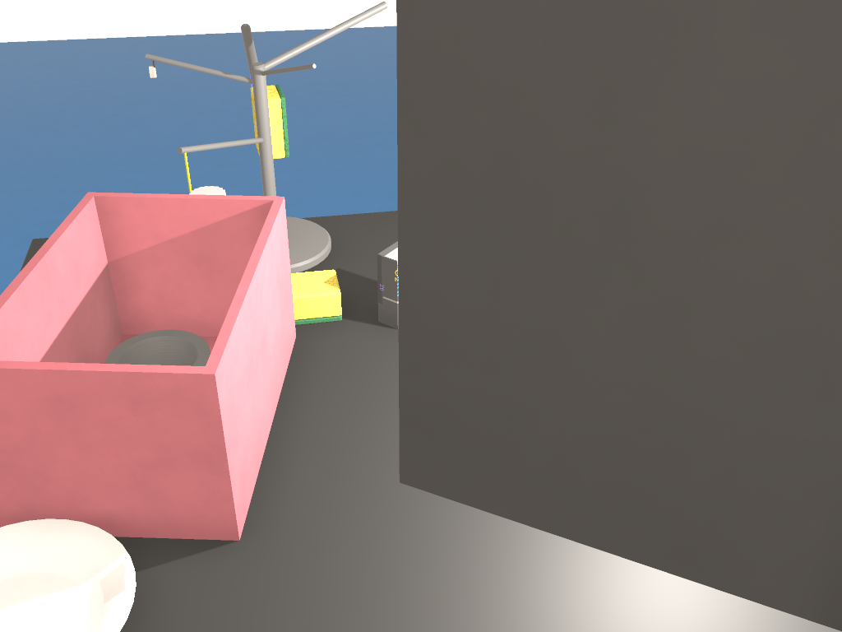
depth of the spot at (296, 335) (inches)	38.1
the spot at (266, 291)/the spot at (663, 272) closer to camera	spot at (663, 272)
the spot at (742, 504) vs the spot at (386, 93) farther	spot at (386, 93)
